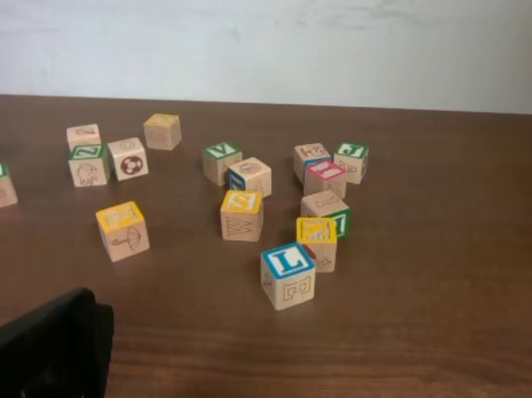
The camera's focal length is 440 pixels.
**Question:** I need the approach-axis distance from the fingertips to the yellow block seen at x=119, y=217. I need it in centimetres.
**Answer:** 21.6 centimetres

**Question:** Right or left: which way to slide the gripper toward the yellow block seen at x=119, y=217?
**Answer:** left

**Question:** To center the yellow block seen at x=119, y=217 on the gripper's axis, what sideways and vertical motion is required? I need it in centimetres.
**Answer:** left: 15.3 centimetres; down: 11.3 centimetres

